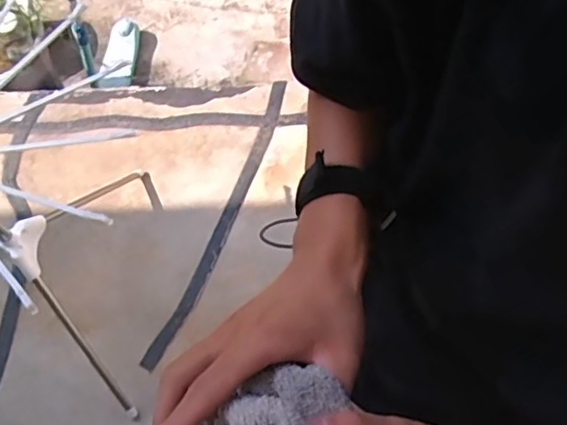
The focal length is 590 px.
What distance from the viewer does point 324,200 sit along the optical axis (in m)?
0.382

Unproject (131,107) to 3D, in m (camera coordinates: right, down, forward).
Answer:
(-0.487, -0.338, 1.852)

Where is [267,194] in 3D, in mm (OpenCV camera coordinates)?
(-47, -52, 1640)

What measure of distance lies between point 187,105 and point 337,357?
1601 millimetres

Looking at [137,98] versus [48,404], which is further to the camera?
[137,98]

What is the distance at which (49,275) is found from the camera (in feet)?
5.021

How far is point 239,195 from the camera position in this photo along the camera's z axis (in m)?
1.651

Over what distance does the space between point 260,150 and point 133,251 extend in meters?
0.464

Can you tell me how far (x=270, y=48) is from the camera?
244.9 cm

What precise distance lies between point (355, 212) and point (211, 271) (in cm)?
120.6

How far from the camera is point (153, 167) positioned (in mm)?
1760

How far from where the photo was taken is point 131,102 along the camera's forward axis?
184.6 centimetres

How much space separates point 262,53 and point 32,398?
1604 millimetres

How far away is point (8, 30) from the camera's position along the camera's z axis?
78.92 inches

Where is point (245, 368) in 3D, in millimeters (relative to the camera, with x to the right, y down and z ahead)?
(-20, 83, 313)

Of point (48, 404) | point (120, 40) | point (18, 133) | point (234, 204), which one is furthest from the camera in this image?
point (120, 40)

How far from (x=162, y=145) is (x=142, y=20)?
1045 millimetres

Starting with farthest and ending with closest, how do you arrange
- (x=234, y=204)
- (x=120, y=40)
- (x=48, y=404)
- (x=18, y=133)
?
1. (x=120, y=40)
2. (x=18, y=133)
3. (x=234, y=204)
4. (x=48, y=404)

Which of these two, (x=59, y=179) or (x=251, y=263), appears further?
(x=59, y=179)

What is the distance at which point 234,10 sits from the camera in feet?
8.459

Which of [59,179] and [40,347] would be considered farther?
[59,179]

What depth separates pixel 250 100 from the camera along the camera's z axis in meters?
1.834

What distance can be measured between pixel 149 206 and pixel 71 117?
462 mm
